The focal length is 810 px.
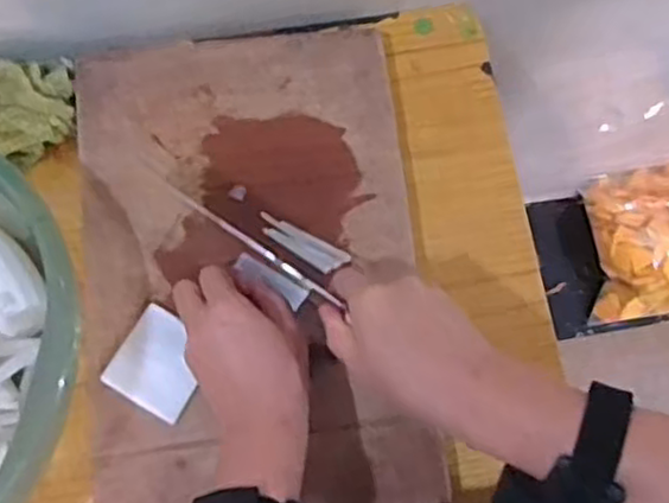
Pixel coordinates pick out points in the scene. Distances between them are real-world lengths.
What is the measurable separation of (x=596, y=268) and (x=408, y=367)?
958mm

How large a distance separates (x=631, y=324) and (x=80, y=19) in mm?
1037

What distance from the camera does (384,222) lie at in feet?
1.950

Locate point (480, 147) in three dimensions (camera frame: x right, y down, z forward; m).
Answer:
(0.116, -0.082, 0.636)

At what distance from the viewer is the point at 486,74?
0.651 meters

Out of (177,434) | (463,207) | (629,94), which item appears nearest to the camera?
(177,434)

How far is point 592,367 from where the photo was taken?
1339 mm

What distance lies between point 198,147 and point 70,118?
0.325 ft

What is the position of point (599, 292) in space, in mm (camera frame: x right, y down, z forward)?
(433, 67, 1322)

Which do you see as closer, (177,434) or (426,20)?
(177,434)

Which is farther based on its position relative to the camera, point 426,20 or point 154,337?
point 426,20

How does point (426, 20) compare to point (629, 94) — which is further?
point (629, 94)

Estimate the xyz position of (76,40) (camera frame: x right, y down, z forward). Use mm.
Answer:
(-202, -165, 625)

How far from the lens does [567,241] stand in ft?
4.415

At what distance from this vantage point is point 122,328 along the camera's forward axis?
0.569m

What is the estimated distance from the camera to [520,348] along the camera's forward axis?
24.48 inches

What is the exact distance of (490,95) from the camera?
2.103 ft

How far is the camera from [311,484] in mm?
556

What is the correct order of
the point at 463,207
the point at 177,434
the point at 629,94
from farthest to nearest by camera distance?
the point at 629,94 > the point at 463,207 > the point at 177,434

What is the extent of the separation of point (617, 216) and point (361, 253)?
0.813 metres

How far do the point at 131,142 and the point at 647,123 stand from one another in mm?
930

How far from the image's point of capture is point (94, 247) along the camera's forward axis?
58.6cm

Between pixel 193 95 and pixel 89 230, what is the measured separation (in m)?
0.128
